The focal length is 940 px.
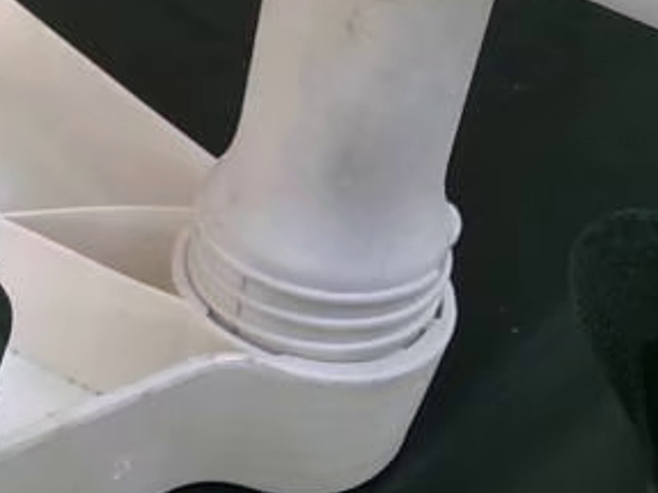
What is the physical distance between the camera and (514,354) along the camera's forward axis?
0.891 ft

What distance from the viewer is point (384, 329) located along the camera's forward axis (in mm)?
208

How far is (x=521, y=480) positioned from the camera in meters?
0.260

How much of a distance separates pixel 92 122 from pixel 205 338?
0.302 feet

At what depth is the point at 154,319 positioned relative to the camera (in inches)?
8.21

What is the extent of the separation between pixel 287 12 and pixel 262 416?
86mm

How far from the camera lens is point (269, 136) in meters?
0.194

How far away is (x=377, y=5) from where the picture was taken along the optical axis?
0.168 m

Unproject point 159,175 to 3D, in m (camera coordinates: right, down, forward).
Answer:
(-0.046, -0.019, 0.250)

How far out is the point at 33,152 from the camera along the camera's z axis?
0.918 ft

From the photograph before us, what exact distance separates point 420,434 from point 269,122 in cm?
9.4

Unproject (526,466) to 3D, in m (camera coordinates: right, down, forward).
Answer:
(0.051, 0.057, 0.261)

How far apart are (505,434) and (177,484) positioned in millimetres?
93

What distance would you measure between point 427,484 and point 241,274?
0.074m

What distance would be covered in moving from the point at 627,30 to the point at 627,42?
0.61 inches

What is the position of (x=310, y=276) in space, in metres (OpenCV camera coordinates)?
(-0.005, 0.006, 0.201)

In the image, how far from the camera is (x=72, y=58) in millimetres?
272

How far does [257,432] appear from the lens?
208 mm
